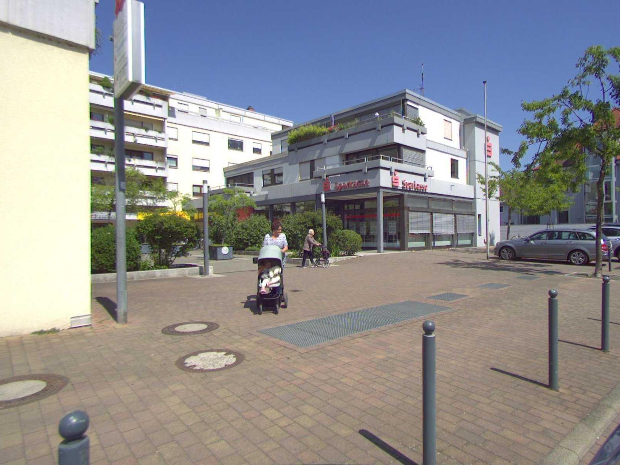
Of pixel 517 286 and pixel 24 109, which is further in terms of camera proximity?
pixel 517 286

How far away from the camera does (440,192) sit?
80.9 feet

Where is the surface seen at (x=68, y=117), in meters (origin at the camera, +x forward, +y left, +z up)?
(5.60, 3.41, 1.57)

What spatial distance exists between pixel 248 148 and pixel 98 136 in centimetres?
1576

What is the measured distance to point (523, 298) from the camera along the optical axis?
26.2 feet

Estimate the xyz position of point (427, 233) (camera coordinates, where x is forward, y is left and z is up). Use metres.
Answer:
(23.93, -7.46, -0.06)

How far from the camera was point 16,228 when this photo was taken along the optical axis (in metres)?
5.21

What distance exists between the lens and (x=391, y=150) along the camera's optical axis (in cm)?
2596

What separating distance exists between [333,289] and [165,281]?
511 cm

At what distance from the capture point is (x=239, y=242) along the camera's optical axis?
26605 mm

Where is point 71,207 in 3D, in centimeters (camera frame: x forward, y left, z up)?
(562, 338, 34)

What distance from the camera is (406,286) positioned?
952cm

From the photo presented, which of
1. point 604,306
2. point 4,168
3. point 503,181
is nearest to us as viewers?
point 4,168

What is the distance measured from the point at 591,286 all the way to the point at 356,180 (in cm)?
1369

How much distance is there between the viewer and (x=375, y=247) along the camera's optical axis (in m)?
23.8

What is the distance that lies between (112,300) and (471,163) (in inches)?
1043

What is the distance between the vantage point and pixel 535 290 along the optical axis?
879cm

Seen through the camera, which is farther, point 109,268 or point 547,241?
point 547,241

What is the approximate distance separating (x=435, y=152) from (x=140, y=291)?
837 inches

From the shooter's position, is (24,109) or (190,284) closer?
(24,109)

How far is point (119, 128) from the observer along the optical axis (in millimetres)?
5840

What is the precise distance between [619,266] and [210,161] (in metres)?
36.4

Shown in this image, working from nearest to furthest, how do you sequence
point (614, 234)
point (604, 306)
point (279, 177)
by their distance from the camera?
point (604, 306) < point (614, 234) < point (279, 177)
